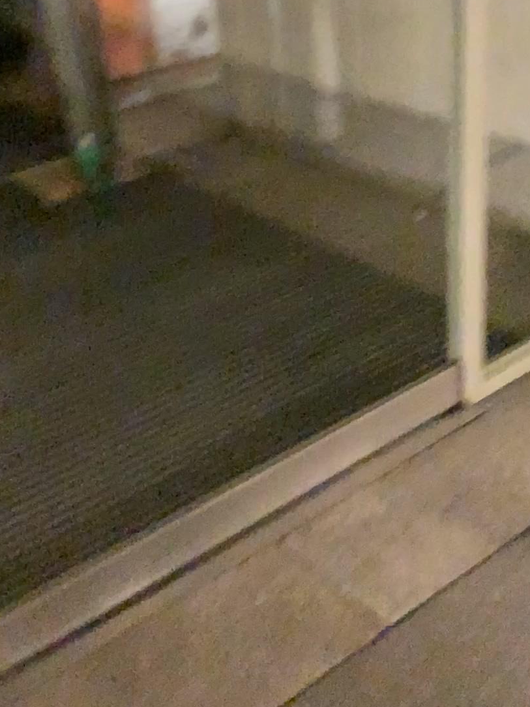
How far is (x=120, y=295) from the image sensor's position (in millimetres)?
3009

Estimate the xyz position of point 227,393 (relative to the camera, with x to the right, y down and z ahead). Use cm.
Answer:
(-9, 9, 253)

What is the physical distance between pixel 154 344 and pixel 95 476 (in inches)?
21.0

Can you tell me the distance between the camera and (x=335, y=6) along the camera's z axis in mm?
3437

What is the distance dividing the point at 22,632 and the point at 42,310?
4.19 ft

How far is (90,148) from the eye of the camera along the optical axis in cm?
371

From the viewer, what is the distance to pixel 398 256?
308 cm

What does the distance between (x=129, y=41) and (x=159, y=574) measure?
2.80m

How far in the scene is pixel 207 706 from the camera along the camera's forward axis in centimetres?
176

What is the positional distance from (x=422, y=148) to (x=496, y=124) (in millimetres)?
407

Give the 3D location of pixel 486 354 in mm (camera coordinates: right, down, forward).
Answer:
(546, 2, 2572)

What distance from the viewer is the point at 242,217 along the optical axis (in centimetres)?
344

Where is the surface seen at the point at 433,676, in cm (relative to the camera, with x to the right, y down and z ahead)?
(28, 52, 177)

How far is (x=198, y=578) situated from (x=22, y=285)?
4.53 ft

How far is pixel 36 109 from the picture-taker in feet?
15.0

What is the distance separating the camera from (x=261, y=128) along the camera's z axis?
4.03 m

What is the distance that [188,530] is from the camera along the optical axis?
1973 mm
